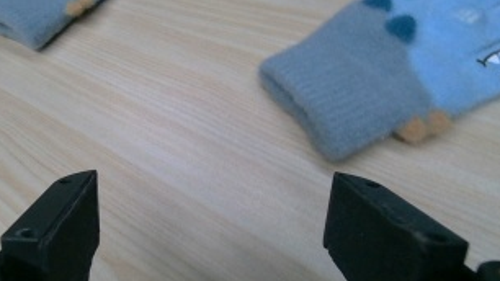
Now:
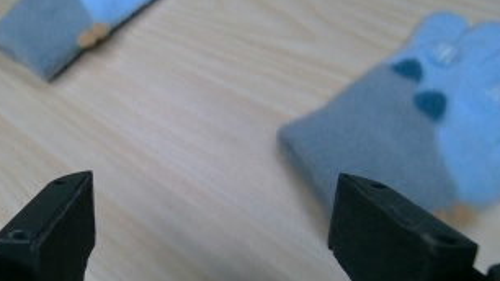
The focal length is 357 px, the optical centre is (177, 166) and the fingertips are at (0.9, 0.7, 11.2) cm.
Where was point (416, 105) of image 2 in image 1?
[387, 30]
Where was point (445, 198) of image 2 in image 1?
[421, 106]
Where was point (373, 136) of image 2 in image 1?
[349, 59]
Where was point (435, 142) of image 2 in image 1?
[408, 61]
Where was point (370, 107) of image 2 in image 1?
[344, 37]
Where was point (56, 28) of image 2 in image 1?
[44, 1]
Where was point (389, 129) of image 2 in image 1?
[364, 53]
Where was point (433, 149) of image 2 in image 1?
[407, 66]
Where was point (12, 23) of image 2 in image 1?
out of view
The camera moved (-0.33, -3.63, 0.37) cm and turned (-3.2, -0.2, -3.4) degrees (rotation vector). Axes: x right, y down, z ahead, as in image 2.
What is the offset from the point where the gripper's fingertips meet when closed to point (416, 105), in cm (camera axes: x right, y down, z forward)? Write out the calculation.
Same point in image 1: (387, 30)
Lens distortion: small
Without the rotation = (387, 30) rotated by (3.2, 0.2, 3.4) degrees = (402, 20)
Parallax in y = 20 - 105 = -85 px
Pixels from centre = 20 - 166 = -146 px
Depth = (focal length · move down - pixels from centre · move ahead) / parallax = (357 · (-3.63) - (-146) · 0.37) / (-85) = (-1295.91 - (-54.02)) / (-85) = -1241.89 / (-85) = 14.6 cm
Right of the camera = (x - centre x) · depth / focal length = (416 - 177) · 14.6 / 357 = 9.8 cm
Down from the camera = (y - centre y) · depth / focal length = (105 - 166) · 14.6 / 357 = -2.5 cm
From the fingertips = (right, down, depth) - fingertips = (9.8, -2.5, 14.6) - (0.9, 0.7, 11.2) = (8.9, -3.2, 3.4) cm
Between the fingers? no
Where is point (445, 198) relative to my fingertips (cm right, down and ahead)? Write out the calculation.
Same point in image 1: (421, 106)
Lens distortion: small
Without the rotation = (421, 106) rotated by (3.2, 0.2, 3.4) degrees = (429, 100)
Parallax in y = 100 - 198 = -98 px
Pixels from centre = 100 - 166 = -66 px
Depth = (focal length · move down - pixels from centre · move ahead) / parallax = (357 · (-3.63) - (-66) · 0.37) / (-98) = (-1295.91 - (-24.42)) / (-98) = -1271.49 / (-98) = 13.0 cm
Right of the camera = (x - centre x) · depth / focal length = (445 - 177) · 13.0 / 357 = 9.8 cm
Down from the camera = (y - centre y) · depth / focal length = (198 - 166) · 13.0 / 357 = 1.2 cm
From the fingertips = (right, down, depth) - fingertips = (9.8, 1.2, 13.0) - (0.9, 0.7, 11.2) = (8.9, 0.5, 1.8) cm
Between the fingers? no
